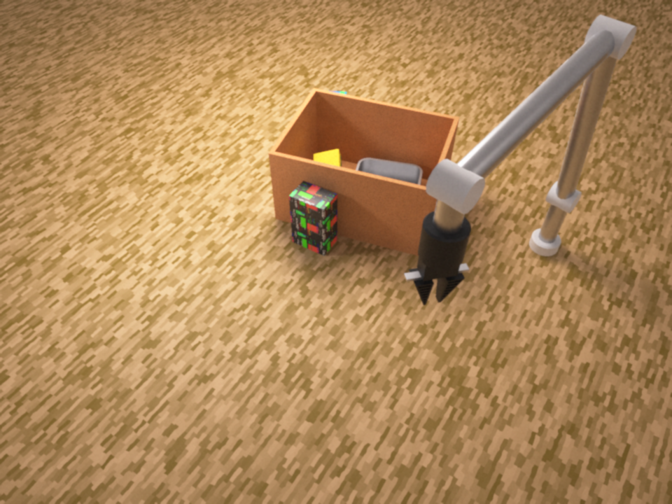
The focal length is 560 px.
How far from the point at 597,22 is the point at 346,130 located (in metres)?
0.773

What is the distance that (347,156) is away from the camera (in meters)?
1.648

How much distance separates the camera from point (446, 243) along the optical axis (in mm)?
800

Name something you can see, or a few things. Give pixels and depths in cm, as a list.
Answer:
- box (313, 217): 133.5 cm

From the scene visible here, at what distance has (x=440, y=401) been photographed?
115.5 centimetres

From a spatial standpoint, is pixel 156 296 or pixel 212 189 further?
pixel 212 189

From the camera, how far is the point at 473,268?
1.394m

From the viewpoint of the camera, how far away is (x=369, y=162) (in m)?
1.583

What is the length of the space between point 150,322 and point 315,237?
43.3 centimetres

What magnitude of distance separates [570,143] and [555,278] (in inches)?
14.52

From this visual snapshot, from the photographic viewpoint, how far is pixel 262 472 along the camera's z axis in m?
1.057

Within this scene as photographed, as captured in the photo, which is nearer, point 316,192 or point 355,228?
point 316,192

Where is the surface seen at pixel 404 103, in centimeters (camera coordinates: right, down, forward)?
(22.9, -49.1, 186.9)

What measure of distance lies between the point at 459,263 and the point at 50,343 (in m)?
0.928

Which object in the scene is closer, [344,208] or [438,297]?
[438,297]

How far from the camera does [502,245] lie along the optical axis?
1.446m

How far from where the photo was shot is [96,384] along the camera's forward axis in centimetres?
117.7

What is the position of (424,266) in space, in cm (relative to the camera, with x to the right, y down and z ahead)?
(13.5, 2.2, 86.0)
